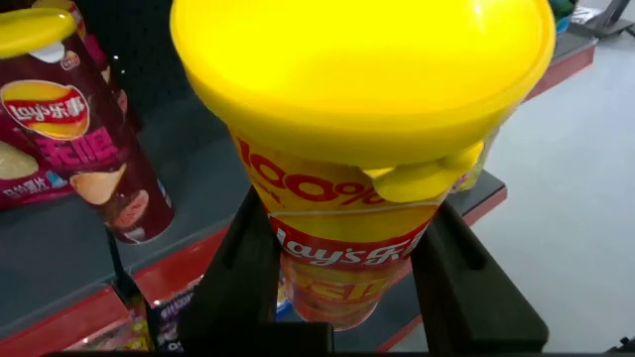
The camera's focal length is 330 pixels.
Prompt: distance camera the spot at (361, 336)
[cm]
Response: 106.8 centimeters.

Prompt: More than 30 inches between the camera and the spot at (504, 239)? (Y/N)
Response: Y.

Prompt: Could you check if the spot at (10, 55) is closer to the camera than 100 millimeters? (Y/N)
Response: N.

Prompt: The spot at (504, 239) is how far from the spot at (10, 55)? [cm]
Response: 162.0 centimeters.

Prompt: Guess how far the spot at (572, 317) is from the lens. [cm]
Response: 121.1 centimeters.

